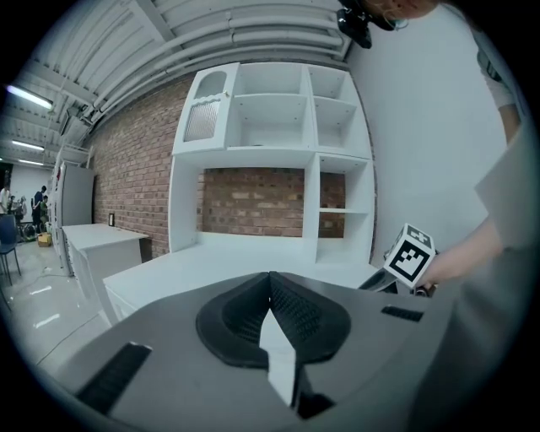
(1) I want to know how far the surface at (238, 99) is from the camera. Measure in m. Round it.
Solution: 0.55
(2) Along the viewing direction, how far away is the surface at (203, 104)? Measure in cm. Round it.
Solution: 53
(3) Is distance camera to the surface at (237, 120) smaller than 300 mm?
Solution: no
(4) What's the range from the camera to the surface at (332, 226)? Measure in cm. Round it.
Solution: 83
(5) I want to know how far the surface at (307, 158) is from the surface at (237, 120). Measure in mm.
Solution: 472
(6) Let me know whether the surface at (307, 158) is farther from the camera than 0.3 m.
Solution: yes
